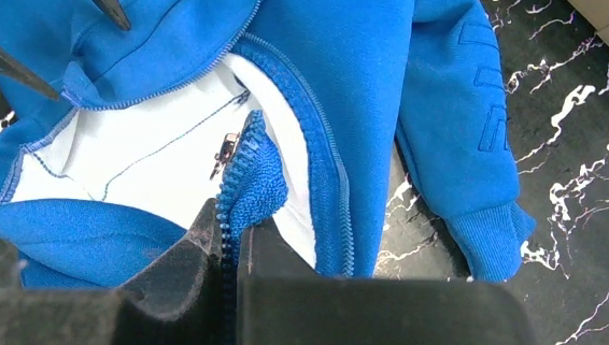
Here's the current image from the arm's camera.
In terms of distance to the camera, which is greater: the point at (363, 120) or the point at (543, 232)?
the point at (543, 232)
Could you estimate how far the point at (572, 228) is from the camera?
~40.8 cm
Please give distance of the point at (572, 228) from the point at (543, 232).
~2.6 cm
Quick one: the point at (326, 152) nearer the lens than the point at (90, 189)?
yes
Looking at this photo, is the point at (159, 58) or the point at (465, 273) farther from where the picture was taken?
the point at (465, 273)
Not the pixel distance, the real one: how far is the point at (363, 120) from the point at (465, 273)?
~18.6 cm
In three-dimensional space, how far apart are the point at (159, 58) and the point at (326, 152)?
~12.8 cm
